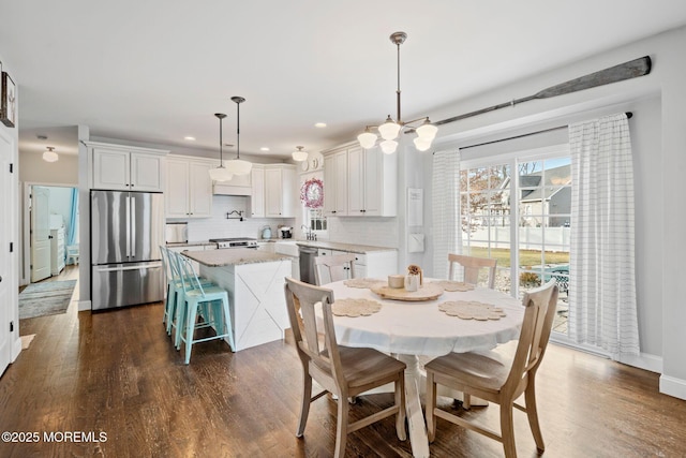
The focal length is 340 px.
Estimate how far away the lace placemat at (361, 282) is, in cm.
267.0
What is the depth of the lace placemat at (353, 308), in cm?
199.2
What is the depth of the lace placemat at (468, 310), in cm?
193.9
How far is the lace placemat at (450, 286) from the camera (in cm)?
258.8
